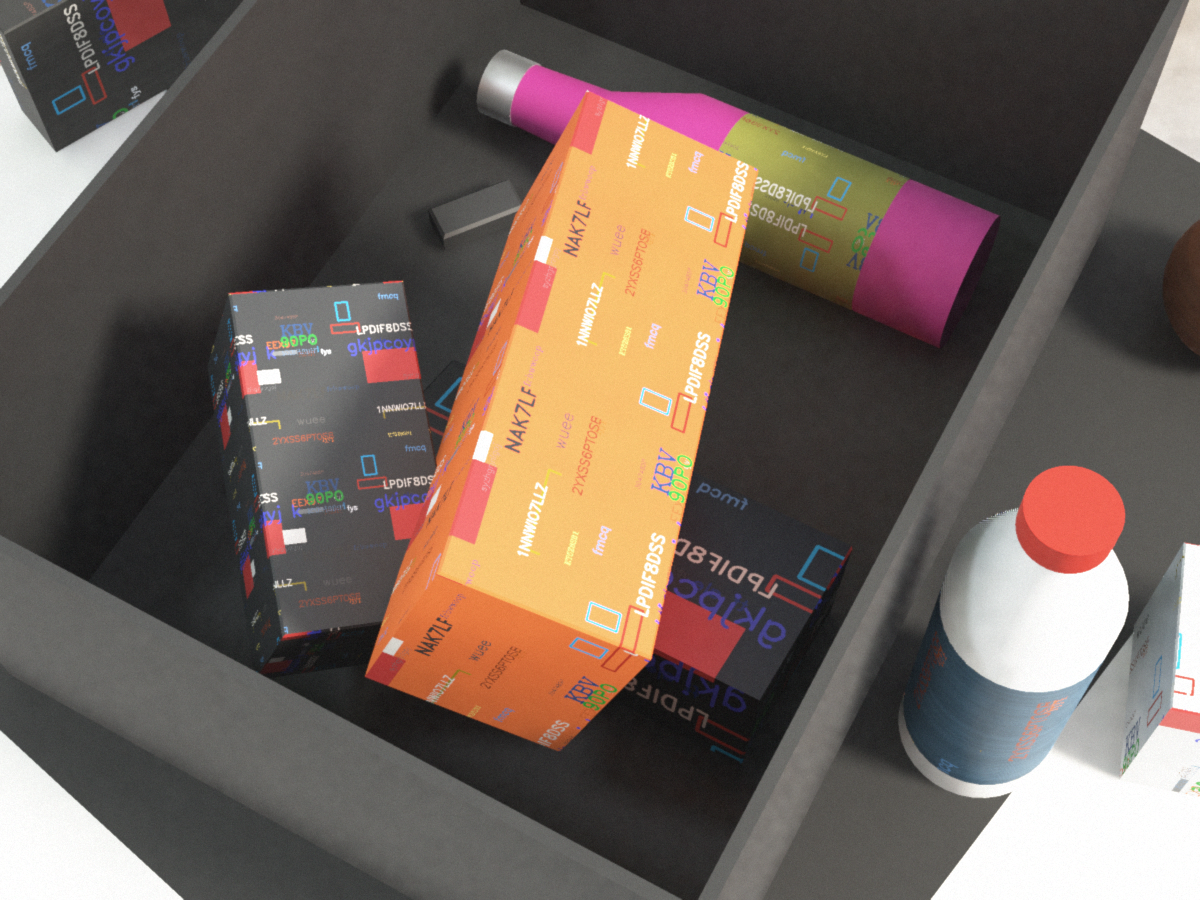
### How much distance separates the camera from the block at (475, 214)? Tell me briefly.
The camera is 804 mm from the block at (475, 214).

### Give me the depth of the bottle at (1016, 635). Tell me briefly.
Roughly 570 mm from the viewpoint.

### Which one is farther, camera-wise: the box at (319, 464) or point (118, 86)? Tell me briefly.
I think point (118, 86).

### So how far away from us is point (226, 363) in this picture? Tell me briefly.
That's 634 mm.

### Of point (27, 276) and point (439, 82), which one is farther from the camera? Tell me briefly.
Point (439, 82) sits farther back.

